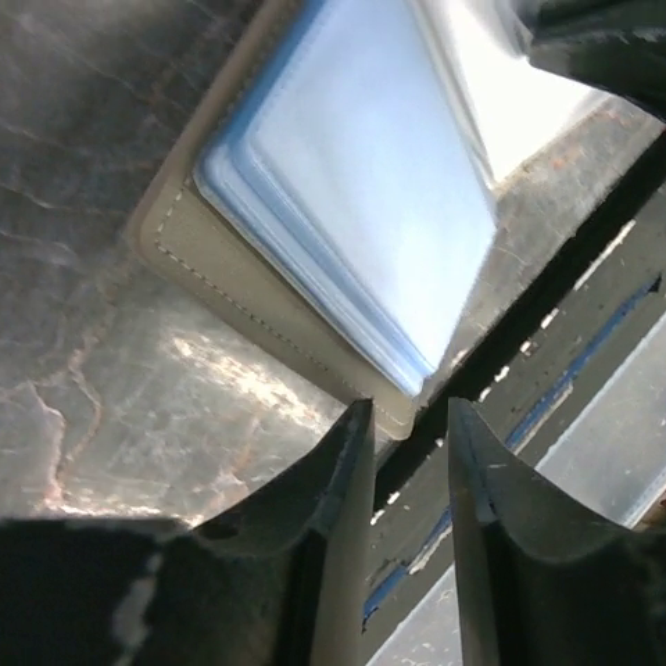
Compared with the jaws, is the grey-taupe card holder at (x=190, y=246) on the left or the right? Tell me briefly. Hmm, left.
